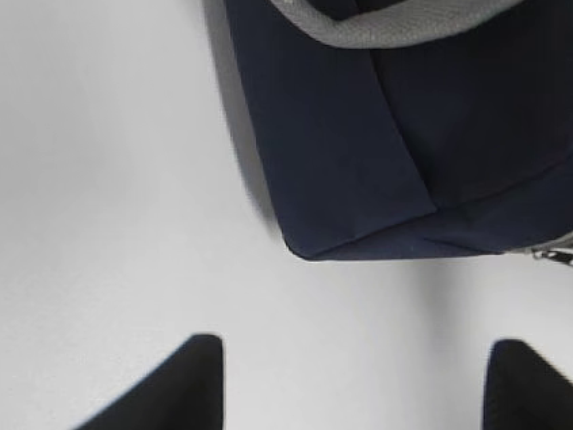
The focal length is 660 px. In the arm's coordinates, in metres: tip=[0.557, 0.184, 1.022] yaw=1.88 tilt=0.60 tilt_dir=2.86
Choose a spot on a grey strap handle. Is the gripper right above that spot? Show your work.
Grey strap handle: at (428, 3)
Going straight down, the gripper lands at: (182, 334)
Offset right in the picture ≈ 0.047 m
Offset up in the picture ≈ 0.110 m
Picture right, in the arm's axes = (cos(yaw), sin(yaw)) = (cos(1.88), sin(1.88)) = (-0.304, 0.953)
Picture up, in the arm's axes = (-sin(yaw), cos(yaw)) = (-0.953, -0.304)
Move = offset right × picture right + offset up × picture up = 0.047 × (-0.304, 0.953) + 0.110 × (-0.953, -0.304) = (-0.119, 0.011) m
Target = tip + move = (0.557, 0.184) + (-0.119, 0.011) = (0.438, 0.195) m
Length of the move = √((-0.119)² + 0.011²) = 0.120 m
Lined up (within 0.02 m)? 0.120 ≥ 0.02, so no
